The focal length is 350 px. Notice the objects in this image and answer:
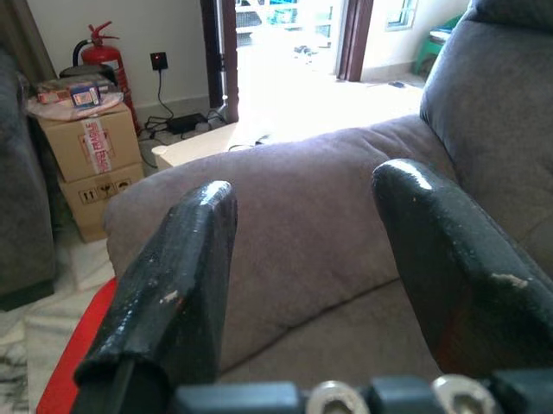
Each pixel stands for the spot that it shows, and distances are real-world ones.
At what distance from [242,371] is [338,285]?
0.159 meters

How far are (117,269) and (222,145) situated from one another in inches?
24.80

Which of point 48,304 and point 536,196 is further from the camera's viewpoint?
point 48,304

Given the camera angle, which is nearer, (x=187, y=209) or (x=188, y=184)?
(x=187, y=209)

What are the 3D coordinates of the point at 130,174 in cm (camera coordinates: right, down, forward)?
(-46.5, -9.9, 110.6)

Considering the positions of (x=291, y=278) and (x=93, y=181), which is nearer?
(x=291, y=278)

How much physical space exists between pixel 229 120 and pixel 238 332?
0.852 metres

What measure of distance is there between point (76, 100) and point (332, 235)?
0.863 metres

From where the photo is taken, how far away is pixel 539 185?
0.493 metres

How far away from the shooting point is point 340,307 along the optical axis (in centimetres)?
46.9

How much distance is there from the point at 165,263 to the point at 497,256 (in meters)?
0.056

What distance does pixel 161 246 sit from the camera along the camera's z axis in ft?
0.211

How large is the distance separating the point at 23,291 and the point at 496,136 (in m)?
1.142

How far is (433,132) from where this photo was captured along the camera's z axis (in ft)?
2.038

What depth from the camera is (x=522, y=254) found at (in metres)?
0.059

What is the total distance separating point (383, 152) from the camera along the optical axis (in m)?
0.563

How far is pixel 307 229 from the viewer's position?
44.8cm

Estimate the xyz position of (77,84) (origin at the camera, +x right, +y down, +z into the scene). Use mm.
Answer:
(-561, -341, 976)

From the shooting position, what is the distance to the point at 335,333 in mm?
437

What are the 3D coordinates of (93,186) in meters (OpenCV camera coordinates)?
(-0.558, -0.058, 1.061)

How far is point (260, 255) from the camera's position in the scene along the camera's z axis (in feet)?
1.364

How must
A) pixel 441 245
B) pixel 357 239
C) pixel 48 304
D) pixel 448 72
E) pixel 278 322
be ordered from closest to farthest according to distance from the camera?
pixel 441 245
pixel 278 322
pixel 357 239
pixel 448 72
pixel 48 304

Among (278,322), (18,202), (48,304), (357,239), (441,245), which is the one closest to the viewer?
(441,245)
